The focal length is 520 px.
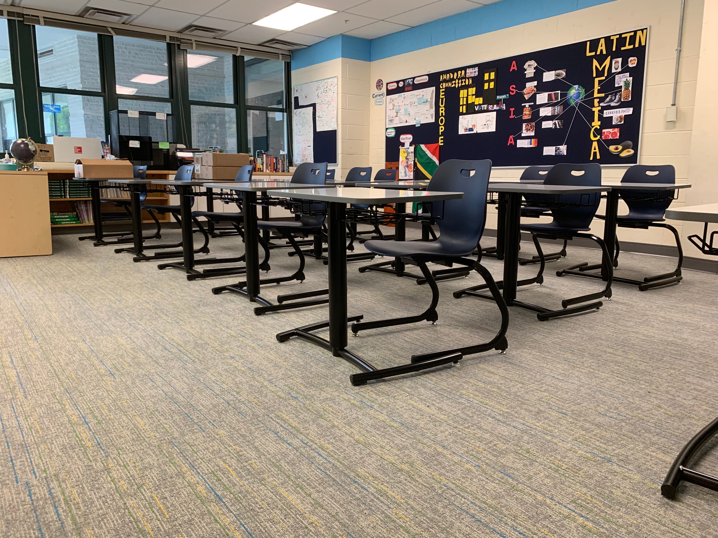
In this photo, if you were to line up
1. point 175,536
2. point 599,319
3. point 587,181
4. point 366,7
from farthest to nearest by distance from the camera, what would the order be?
point 366,7, point 587,181, point 599,319, point 175,536

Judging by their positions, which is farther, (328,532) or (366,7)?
(366,7)

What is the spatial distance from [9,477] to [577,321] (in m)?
2.56

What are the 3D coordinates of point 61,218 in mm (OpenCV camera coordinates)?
(-3655, -618, 6332)

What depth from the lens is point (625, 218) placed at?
3832mm

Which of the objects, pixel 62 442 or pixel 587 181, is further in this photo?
pixel 587 181

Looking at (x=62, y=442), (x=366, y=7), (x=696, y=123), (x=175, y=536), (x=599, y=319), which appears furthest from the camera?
(x=366, y=7)

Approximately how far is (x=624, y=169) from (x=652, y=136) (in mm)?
379

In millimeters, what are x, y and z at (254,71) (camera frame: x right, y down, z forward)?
(-1704, -3237, 8438)

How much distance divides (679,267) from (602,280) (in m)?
0.60

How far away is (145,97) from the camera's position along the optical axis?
7.38m

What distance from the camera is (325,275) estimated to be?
398 centimetres

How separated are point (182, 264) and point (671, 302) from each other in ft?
11.7

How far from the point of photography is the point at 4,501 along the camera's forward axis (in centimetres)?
124

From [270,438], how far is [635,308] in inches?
96.0

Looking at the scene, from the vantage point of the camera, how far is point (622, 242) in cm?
519

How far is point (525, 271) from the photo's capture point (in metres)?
4.13

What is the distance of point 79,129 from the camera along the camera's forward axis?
700cm

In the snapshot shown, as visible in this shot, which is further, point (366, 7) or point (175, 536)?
point (366, 7)

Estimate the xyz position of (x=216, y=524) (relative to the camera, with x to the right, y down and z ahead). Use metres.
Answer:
(-0.32, 0.58, 1.16)

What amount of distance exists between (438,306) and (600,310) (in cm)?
94

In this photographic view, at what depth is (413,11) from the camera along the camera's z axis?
639 centimetres

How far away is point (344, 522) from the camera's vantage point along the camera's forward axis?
117cm
